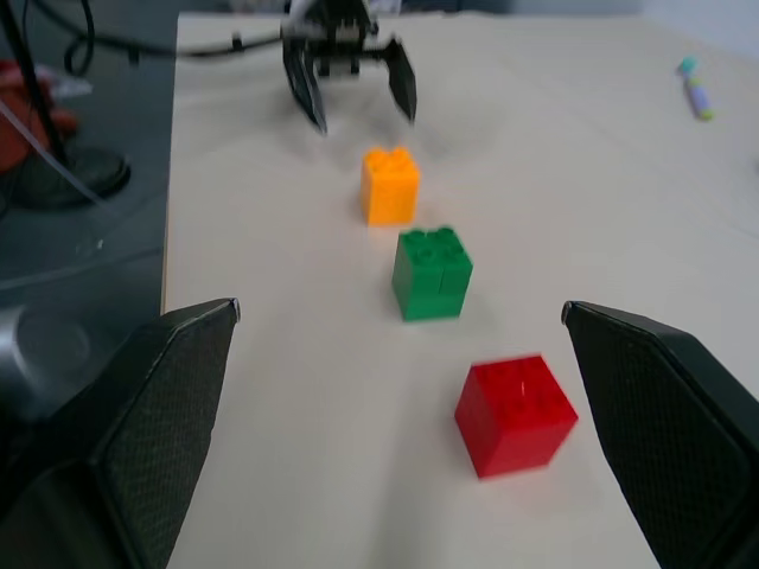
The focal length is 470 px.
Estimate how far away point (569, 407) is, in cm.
17.3
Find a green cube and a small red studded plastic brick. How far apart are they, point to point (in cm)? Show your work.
Green cube: at (433, 263), depth ≈ 22.7 cm
Small red studded plastic brick: at (515, 415), depth ≈ 16.9 cm
Difference in the image plane ≈ 6.1 cm
Depth difference = 22.7 - 16.9 = 5.8 cm
Total distance = sqrt(difference in the image plane^2 + depth difference^2) = sqrt(6.1^2 + 5.8^2) = 8.4 cm
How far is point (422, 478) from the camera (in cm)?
18.7
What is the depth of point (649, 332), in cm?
7.3
